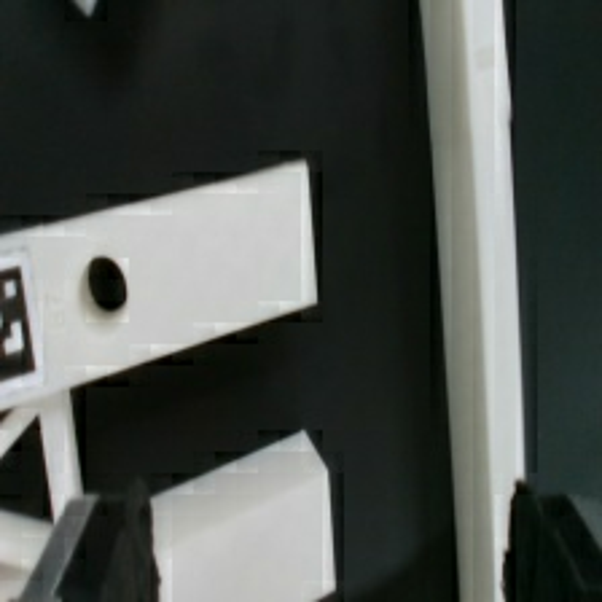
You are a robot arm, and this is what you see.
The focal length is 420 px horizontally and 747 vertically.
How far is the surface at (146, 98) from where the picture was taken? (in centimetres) 17.0 cm
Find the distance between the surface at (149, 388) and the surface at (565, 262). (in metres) 0.229 m
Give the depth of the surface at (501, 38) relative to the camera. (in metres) 0.186 m
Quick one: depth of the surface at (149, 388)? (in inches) 7.1 in
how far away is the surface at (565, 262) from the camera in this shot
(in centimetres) 24.6 cm
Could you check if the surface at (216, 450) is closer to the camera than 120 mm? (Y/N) N
